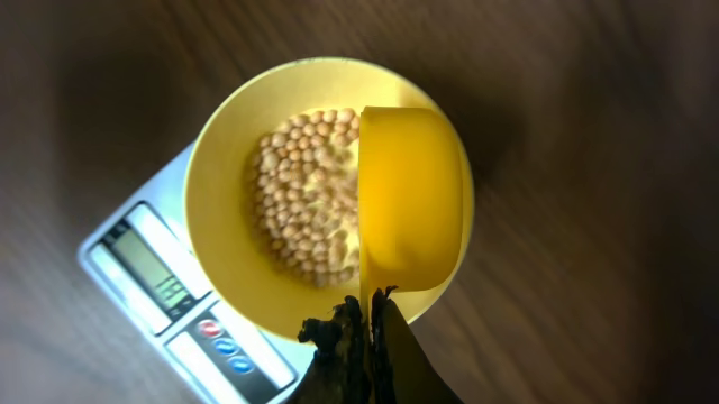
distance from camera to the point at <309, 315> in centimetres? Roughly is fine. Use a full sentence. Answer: From the viewpoint of this photo, the point at <309, 315> is 17 cm away.
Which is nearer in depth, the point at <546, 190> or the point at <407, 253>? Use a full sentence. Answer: The nearer to the camera, of the point at <546, 190> and the point at <407, 253>, is the point at <407, 253>.
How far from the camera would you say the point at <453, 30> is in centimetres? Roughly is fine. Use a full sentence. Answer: From the viewpoint of this photo, the point at <453, 30> is 23 cm away.
